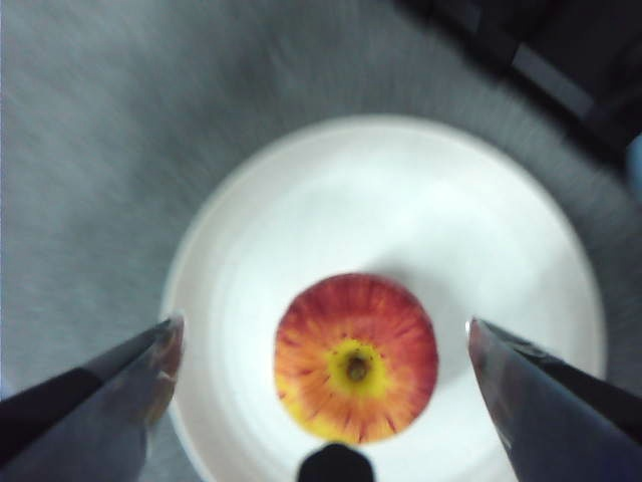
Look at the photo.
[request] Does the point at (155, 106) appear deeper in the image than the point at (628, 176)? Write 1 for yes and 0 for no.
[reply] 1
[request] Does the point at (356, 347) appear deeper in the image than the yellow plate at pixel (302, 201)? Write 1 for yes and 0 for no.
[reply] 0
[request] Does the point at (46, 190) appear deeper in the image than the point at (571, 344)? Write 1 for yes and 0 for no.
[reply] 1
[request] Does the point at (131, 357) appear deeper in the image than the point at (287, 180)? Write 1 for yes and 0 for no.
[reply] 0
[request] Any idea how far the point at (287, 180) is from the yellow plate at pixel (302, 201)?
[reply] Around 14 mm.
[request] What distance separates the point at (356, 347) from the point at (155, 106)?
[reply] Around 193 mm.
